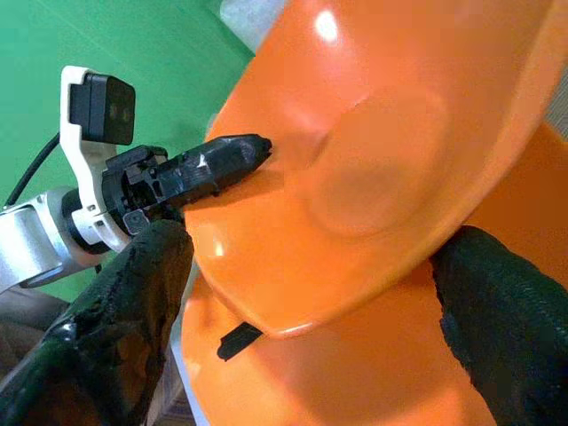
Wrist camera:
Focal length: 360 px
[request] The point at [80, 243] or the point at [354, 66], farther from camera?
[reply] the point at [80, 243]
[request] What depth would a depth sensor at the camera report for the point at [101, 301]?
[reply] 0.063 metres
[request] distance from camera to the point at [327, 34]?
[reply] 0.210 metres
[request] Report the depth value at the point at [210, 36].
[reply] 0.368 metres
